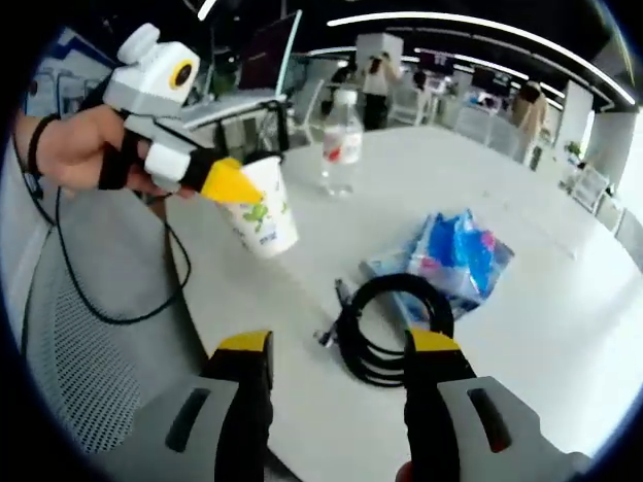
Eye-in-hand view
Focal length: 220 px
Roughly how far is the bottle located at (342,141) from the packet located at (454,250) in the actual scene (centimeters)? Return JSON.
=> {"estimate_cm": 21.6}
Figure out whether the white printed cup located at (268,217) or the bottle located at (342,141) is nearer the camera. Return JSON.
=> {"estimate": "white printed cup"}
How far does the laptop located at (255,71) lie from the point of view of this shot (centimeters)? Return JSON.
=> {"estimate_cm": 47.0}
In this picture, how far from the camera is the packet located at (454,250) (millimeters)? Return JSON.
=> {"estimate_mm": 214}
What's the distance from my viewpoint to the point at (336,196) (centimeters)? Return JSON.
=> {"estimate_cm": 36.9}
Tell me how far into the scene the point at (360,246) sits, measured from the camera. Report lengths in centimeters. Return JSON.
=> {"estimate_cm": 28.0}
